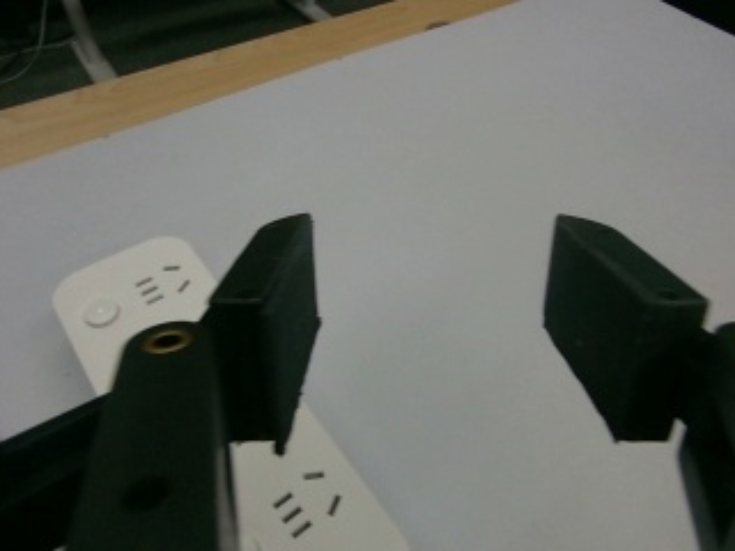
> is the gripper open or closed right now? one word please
open
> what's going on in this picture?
a dark two-fingered gripper is held over a pale tabletop with a white power strip lying on it.
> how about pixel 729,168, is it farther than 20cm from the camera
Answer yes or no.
yes
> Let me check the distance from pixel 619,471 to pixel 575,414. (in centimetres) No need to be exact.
3
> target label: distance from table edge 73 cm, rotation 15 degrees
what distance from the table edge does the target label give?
the label gives 73 cm from the table edge.
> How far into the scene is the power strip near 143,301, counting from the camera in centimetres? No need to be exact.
24
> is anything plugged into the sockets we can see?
no, the sockets in view are empty.
